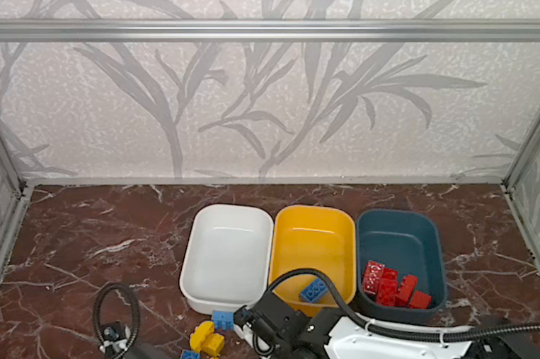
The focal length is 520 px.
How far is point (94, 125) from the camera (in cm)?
115.5
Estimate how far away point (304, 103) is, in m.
1.12
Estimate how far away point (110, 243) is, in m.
1.12
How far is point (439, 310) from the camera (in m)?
1.00
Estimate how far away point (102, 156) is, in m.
1.22
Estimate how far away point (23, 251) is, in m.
1.10
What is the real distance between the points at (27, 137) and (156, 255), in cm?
40.4
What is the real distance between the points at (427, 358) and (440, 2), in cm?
70.6
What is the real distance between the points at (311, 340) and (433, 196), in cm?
68.3
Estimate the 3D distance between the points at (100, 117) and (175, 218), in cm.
27.3
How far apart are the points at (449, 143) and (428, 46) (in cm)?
27.1
